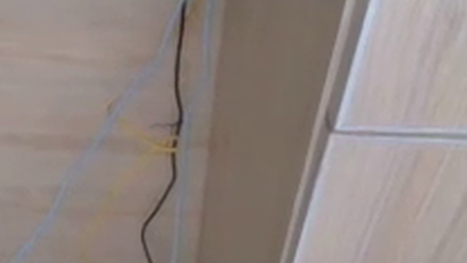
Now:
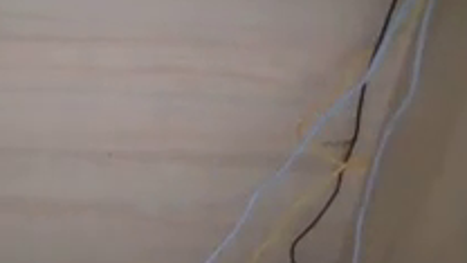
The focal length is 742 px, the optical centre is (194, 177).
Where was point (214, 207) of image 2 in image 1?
[60, 192]
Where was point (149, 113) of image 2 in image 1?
out of view
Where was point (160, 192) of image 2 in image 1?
[2, 176]
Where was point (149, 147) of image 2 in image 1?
out of view
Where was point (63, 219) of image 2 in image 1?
out of view
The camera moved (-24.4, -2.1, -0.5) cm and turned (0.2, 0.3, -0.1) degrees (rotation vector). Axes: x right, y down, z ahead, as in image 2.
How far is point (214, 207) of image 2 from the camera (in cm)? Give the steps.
Same point in image 1: (60, 192)
Lens distortion: small
Corrected for the turn = (60, 192) rotated by (-0.2, -0.3, 0.1) degrees = (56, 194)
Parallax in x = 56 − 214 = -158 px
Pixels from centre = 56 − 194 = -138 px
Depth = (focal length × move right − pixels from centre × move ahead) ÷ parallax = (742 × (-24.4) − (-138) × (-0.5)) ÷ (-158) = (-18104.8 − 69) ÷ (-158) = -18173.8 ÷ (-158) = 115.0 cm
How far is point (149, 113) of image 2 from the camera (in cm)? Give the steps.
Same point in image 1: out of view, so can't triangulate
Depth ≈ 100.3 cm
